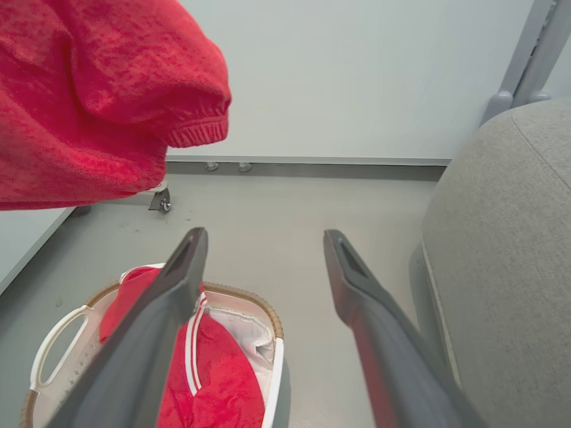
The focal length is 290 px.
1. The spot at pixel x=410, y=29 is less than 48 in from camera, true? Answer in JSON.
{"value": true}
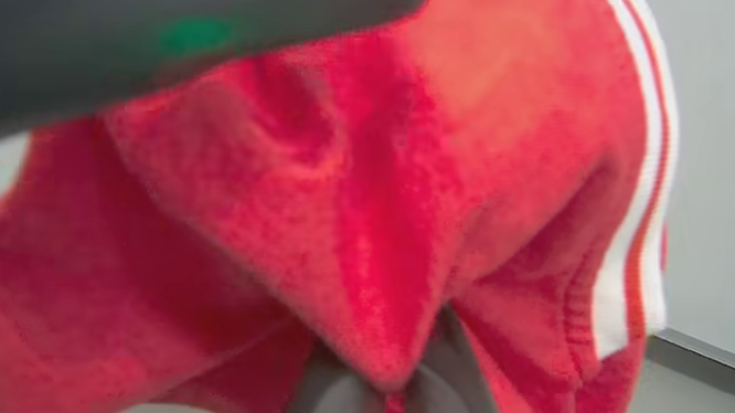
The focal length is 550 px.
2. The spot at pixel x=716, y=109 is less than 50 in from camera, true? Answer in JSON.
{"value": true}
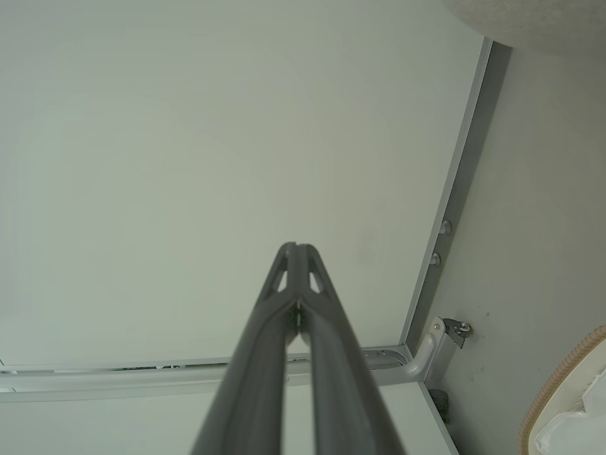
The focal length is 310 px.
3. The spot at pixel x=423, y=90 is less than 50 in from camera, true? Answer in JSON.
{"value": true}
